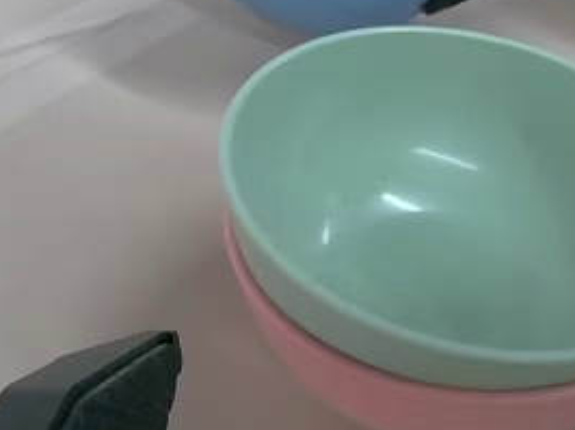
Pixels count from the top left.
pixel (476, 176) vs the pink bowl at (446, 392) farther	pixel (476, 176)
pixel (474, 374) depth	18.3cm
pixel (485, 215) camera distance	28.6cm
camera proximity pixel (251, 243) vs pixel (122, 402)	pixel (122, 402)
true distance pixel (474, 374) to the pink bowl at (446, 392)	0.9cm
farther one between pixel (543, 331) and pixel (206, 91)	pixel (206, 91)
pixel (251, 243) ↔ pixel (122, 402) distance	11.6cm
